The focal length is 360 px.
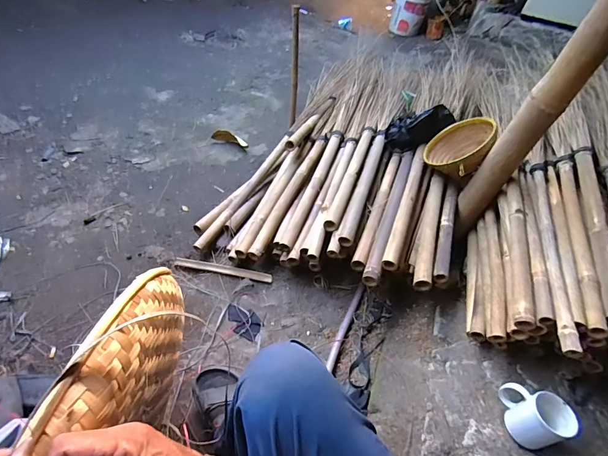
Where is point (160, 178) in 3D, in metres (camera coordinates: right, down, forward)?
(-0.551, -0.189, 1.326)

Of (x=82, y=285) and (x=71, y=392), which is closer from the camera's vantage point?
(x=71, y=392)

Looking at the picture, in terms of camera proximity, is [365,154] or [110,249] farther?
[365,154]

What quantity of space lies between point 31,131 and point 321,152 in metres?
1.196

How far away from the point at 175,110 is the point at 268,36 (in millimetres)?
1051

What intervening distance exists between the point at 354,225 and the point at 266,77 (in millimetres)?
1425

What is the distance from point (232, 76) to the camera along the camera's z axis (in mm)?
1975

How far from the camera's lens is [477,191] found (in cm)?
105.5

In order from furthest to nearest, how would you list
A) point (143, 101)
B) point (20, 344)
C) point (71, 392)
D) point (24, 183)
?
point (143, 101)
point (24, 183)
point (20, 344)
point (71, 392)

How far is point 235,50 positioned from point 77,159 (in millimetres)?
1302

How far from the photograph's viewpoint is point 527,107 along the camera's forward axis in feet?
2.961

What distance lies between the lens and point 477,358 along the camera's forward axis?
2.841 feet

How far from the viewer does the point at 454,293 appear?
3.320 ft

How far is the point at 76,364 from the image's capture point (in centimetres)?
30.0

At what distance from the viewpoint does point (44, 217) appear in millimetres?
1112

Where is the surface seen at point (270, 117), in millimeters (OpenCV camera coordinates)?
(-169, -541, 1744)

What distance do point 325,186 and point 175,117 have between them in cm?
89.8

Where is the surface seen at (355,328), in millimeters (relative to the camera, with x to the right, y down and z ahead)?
(133, 265, 961)

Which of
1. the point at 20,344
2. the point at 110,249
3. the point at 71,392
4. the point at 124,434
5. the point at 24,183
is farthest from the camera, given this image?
the point at 24,183

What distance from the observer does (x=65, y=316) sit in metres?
0.886

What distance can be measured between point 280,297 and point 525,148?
74.2cm

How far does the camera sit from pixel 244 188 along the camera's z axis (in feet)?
3.982

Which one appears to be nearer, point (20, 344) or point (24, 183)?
point (20, 344)
